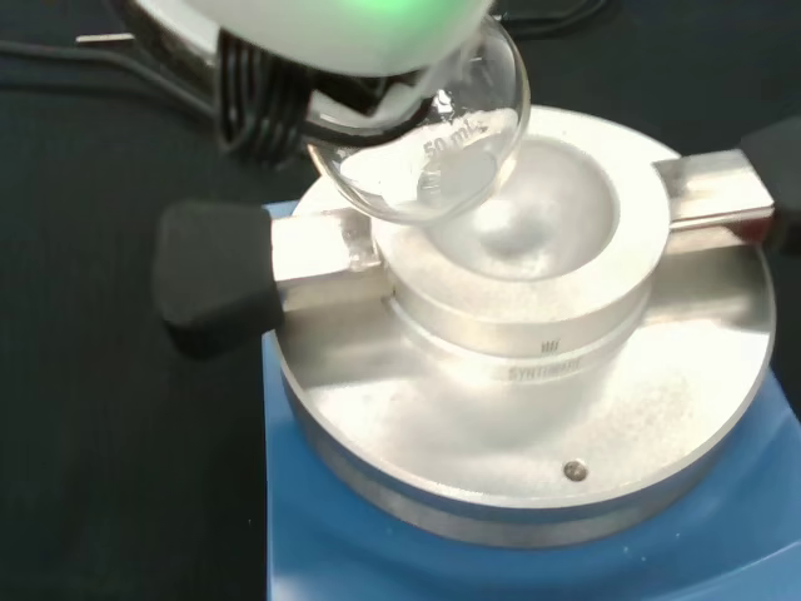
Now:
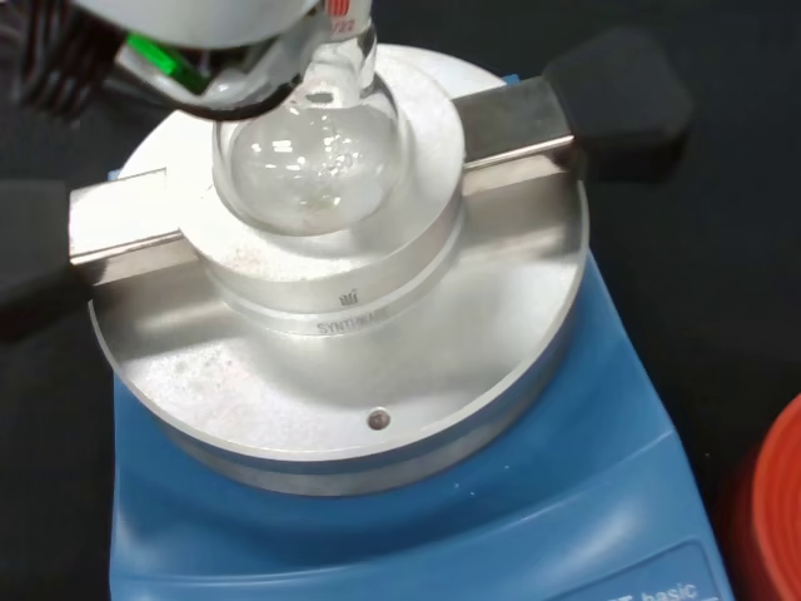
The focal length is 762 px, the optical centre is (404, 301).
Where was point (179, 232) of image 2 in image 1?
[382, 266]
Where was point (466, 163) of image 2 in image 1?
[671, 223]
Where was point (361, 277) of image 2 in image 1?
[569, 324]
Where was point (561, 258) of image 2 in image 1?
[749, 326]
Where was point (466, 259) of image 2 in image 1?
[651, 319]
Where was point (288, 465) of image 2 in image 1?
[478, 509]
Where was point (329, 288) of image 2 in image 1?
[536, 333]
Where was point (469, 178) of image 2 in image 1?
[667, 239]
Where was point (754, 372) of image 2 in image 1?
out of view
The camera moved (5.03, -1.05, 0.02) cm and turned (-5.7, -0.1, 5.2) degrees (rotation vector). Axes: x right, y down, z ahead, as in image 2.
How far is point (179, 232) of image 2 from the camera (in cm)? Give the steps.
In image 1: (382, 266)
Lens distortion: small
Without the rotation = (382, 266) rotated by (5.7, 0.1, -5.2) degrees = (377, 192)
Shift in x = 377 − 179 = 198 px
Pixels from centre = 377 − 404 = -27 px
Depth = (focal length × move right − pixels from centre × move ahead) / shift = (762 × 5.03 − (-27) × 0.02) / 198 = (3832.86 − (-0.54)) / 198 = 3833.4 / 198 = 19.4 cm
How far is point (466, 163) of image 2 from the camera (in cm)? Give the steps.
In image 1: (671, 223)
Lens distortion: small
Without the rotation = (671, 223) rotated by (5.7, 0.1, -5.2) degrees = (665, 121)
Shift in x = 665 − 466 = 199 px
Pixels from centre = 665 − 404 = 261 px
Depth = (focal length × move right − pixels from centre × move ahead) / shift = (762 × 5.03 − 261 × 0.02) / 199 = (3832.86 − 5.22) / 199 = 3827.64 / 199 = 19.2 cm
